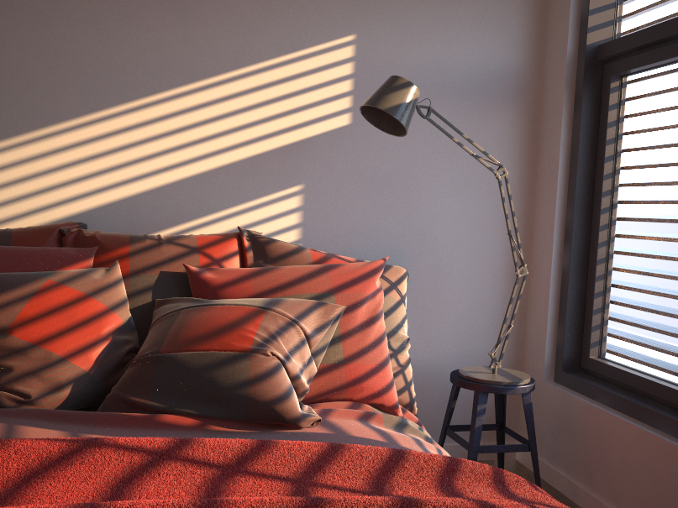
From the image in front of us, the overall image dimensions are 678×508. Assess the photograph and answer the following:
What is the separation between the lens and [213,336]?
215cm

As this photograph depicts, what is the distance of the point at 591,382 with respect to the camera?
3034 millimetres

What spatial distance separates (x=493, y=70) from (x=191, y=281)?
1667mm

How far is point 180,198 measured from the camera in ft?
10.0

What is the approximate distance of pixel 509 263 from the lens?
3.41m

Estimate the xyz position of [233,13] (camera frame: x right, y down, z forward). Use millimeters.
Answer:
(-433, -985, 3054)

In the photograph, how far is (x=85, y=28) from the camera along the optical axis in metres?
2.93

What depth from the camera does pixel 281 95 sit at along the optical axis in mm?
3122

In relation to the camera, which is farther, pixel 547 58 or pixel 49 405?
pixel 547 58

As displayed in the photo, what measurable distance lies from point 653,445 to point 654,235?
0.80 metres

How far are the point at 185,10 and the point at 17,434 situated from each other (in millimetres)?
1898

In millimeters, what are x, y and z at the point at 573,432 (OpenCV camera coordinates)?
(951, 723, 3031)

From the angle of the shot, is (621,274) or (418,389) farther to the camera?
(418,389)

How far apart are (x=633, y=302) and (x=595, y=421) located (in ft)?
1.63

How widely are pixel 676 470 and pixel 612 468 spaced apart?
0.35 metres

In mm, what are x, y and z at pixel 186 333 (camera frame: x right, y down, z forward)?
(-449, 236, 2180)

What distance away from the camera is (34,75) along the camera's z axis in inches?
114

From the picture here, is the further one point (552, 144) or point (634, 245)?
point (552, 144)

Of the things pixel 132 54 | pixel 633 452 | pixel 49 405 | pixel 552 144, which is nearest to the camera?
pixel 49 405

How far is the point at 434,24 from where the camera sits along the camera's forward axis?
10.7 feet

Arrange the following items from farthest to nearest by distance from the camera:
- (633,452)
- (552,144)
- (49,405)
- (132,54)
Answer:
(552,144) → (132,54) → (633,452) → (49,405)

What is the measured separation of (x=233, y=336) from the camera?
2.14 metres

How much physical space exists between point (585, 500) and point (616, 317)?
2.44ft
